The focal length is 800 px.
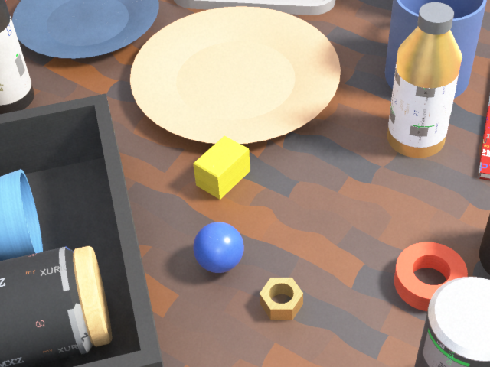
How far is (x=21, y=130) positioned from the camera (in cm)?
76.2

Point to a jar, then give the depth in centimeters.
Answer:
(51, 306), 60.3 centimeters

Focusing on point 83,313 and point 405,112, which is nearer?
point 83,313

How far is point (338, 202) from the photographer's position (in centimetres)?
76.6

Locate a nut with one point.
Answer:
[281, 288]

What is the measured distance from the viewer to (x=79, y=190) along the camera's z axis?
0.786 m

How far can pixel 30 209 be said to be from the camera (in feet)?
2.458

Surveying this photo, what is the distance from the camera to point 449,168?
78.9 cm

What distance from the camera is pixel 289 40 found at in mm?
917

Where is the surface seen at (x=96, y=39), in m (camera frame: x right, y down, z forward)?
(-0.174, -0.170, 0.943)

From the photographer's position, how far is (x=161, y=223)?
75.8cm

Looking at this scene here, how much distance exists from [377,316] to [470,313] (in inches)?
5.91

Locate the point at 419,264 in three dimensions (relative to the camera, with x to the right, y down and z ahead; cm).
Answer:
(15.4, 7.1, 70.5)

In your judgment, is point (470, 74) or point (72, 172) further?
point (470, 74)

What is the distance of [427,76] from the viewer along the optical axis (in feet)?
2.368

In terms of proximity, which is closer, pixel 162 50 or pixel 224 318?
pixel 224 318

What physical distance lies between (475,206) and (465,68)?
161mm

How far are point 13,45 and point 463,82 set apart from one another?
1.544 ft

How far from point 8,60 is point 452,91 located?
1.459 ft
